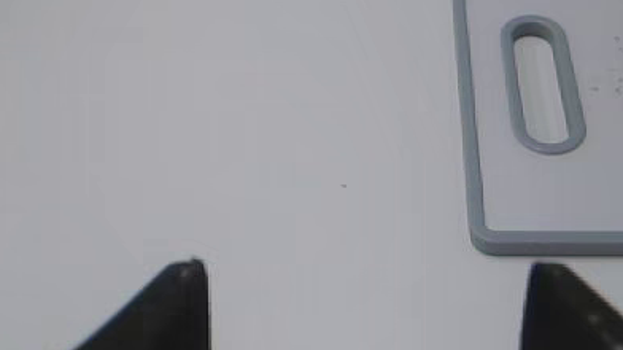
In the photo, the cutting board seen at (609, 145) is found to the right of the gripper.
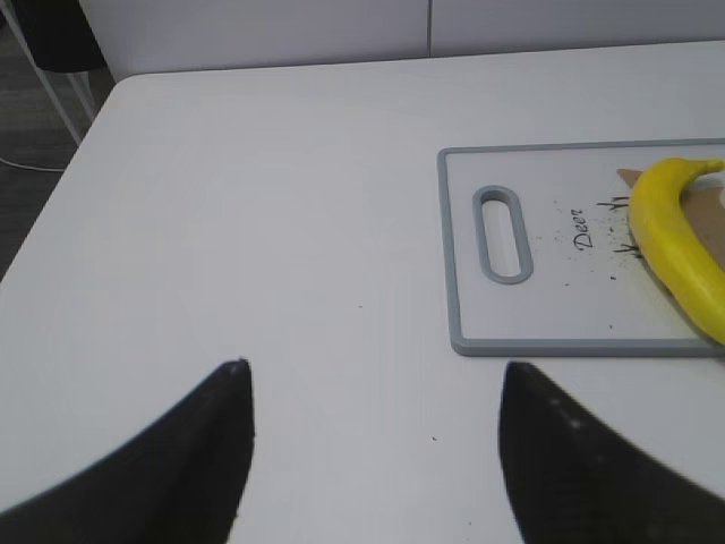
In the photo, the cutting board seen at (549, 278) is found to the right of the gripper.
